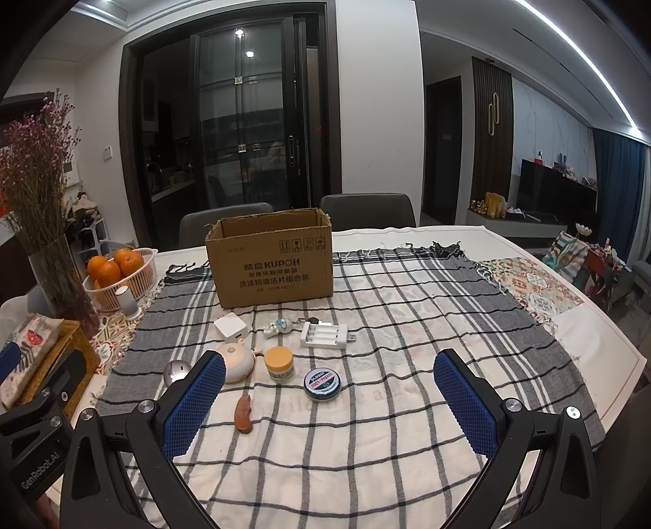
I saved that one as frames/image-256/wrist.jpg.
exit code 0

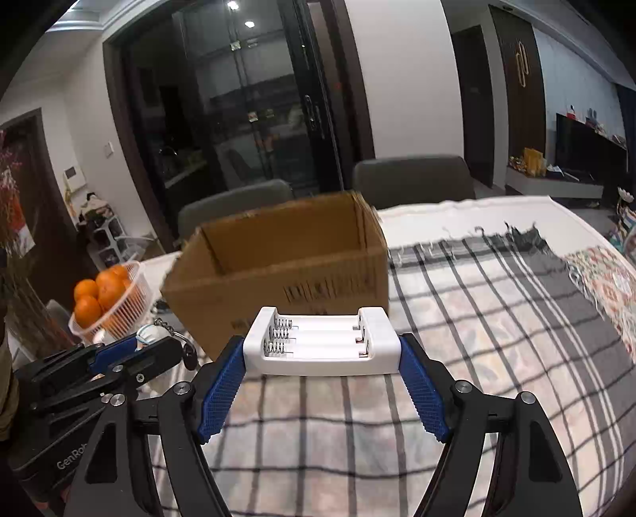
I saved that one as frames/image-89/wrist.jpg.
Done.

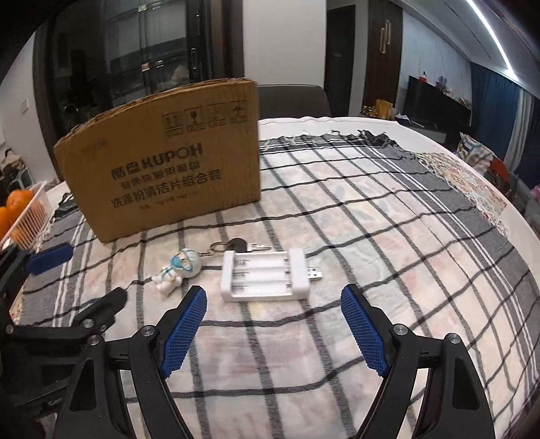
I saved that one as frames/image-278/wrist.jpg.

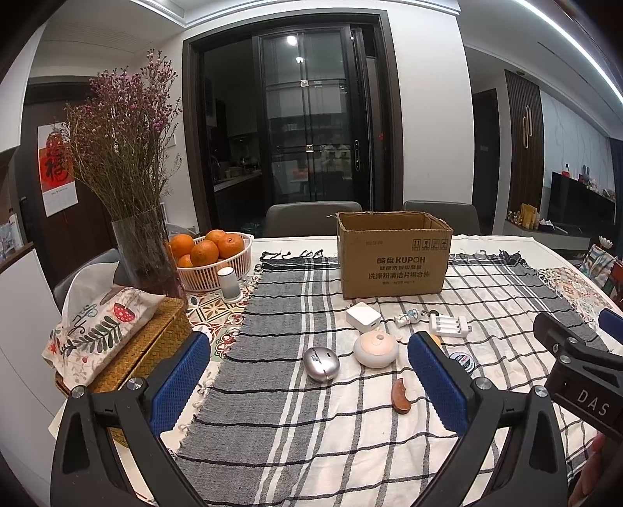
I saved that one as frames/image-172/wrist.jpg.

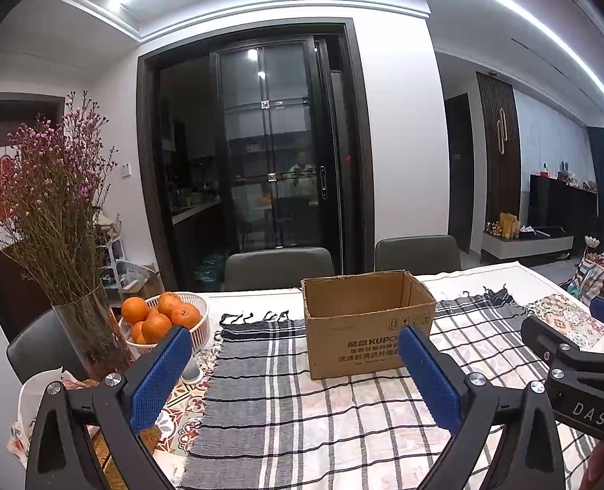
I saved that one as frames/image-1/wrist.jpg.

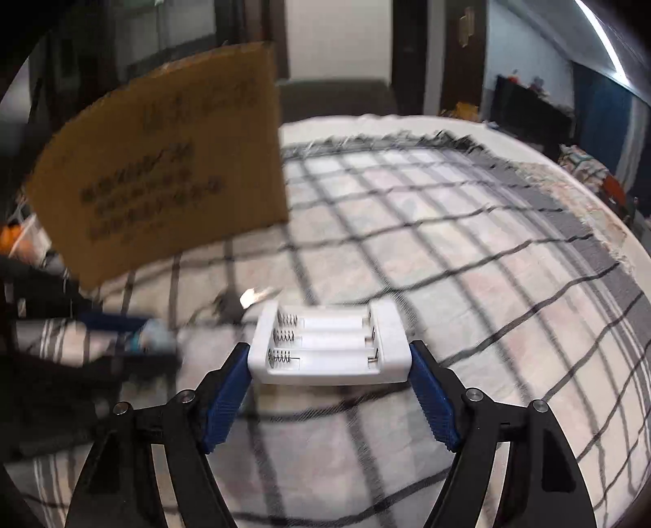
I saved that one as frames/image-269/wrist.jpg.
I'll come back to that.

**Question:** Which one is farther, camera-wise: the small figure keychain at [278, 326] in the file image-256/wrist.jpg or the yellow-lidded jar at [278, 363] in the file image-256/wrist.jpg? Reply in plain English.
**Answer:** For the small figure keychain at [278, 326] in the file image-256/wrist.jpg versus the yellow-lidded jar at [278, 363] in the file image-256/wrist.jpg, the deeper object is the small figure keychain.

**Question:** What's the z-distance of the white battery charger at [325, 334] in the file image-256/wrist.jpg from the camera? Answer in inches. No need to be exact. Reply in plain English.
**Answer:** The camera sees the white battery charger at [325, 334] in the file image-256/wrist.jpg at a depth of 16 inches.

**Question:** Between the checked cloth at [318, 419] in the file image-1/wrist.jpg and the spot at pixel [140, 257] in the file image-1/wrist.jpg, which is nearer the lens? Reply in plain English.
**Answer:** Comparing how far the spot at pixel [140, 257] in the file image-1/wrist.jpg and the checked cloth at [318, 419] in the file image-1/wrist.jpg are from the camera, the nearer is the checked cloth at [318, 419] in the file image-1/wrist.jpg.

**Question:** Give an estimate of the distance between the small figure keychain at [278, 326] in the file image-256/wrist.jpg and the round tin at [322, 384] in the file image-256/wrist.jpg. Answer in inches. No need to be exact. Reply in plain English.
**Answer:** Measured in 3D, the distance from the small figure keychain at [278, 326] in the file image-256/wrist.jpg to the round tin at [322, 384] in the file image-256/wrist.jpg is 6 inches.

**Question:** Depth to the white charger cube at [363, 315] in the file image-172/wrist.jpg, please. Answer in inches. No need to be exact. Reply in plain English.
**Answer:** The distance from the camera to the white charger cube at [363, 315] in the file image-172/wrist.jpg is 16 inches.

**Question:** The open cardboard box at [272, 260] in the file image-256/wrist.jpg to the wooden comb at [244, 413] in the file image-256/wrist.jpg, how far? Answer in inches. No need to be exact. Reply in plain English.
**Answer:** The segment joining the open cardboard box at [272, 260] in the file image-256/wrist.jpg and the wooden comb at [244, 413] in the file image-256/wrist.jpg has a length of 11 inches.

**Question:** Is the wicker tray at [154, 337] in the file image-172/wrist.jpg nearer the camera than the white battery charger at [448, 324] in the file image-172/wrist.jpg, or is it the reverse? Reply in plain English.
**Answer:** Looking at the wicker tray at [154, 337] in the file image-172/wrist.jpg and the white battery charger at [448, 324] in the file image-172/wrist.jpg, the camera sits closer to the wicker tray.

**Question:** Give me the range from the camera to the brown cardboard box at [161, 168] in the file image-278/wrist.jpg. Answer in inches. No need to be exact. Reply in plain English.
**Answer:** Looking through the camera, the brown cardboard box at [161, 168] in the file image-278/wrist.jpg is about 7 inches away.

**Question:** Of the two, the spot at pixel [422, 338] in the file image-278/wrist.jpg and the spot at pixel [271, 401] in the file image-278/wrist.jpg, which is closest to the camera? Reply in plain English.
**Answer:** The nearer to the camera, of the spot at pixel [422, 338] in the file image-278/wrist.jpg and the spot at pixel [271, 401] in the file image-278/wrist.jpg, is the spot at pixel [422, 338] in the file image-278/wrist.jpg.

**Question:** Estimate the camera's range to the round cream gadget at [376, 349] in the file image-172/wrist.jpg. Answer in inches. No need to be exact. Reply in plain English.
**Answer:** The distance from the camera to the round cream gadget at [376, 349] in the file image-172/wrist.jpg comes out to 13 inches.

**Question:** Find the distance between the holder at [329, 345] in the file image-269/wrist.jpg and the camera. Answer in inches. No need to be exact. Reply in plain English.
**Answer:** The estimated depth of the holder at [329, 345] in the file image-269/wrist.jpg from the camera is 5 inches.

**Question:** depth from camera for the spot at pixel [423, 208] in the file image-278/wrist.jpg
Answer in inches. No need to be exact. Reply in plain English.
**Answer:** Relative to the camera, the spot at pixel [423, 208] in the file image-278/wrist.jpg sits at a depth of 10 inches.

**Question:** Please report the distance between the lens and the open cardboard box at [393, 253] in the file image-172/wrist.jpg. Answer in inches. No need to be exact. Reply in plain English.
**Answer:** The open cardboard box at [393, 253] in the file image-172/wrist.jpg lies at roughly 18 inches from the camera.

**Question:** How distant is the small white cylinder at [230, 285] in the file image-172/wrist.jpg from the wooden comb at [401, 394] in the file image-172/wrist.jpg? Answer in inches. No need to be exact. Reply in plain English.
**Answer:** The wooden comb at [401, 394] in the file image-172/wrist.jpg and the small white cylinder at [230, 285] in the file image-172/wrist.jpg sit about 16 inches from each other.

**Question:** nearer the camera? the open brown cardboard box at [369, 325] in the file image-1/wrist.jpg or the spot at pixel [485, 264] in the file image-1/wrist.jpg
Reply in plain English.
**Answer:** Of the two, the open brown cardboard box at [369, 325] in the file image-1/wrist.jpg and the spot at pixel [485, 264] in the file image-1/wrist.jpg, the one nearest the camera is the open brown cardboard box at [369, 325] in the file image-1/wrist.jpg.

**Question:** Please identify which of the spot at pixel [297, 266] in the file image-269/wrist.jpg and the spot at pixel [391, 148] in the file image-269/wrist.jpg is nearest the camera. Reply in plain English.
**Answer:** Looking at the spot at pixel [297, 266] in the file image-269/wrist.jpg and the spot at pixel [391, 148] in the file image-269/wrist.jpg, what sits nearer the lens is the spot at pixel [297, 266] in the file image-269/wrist.jpg.

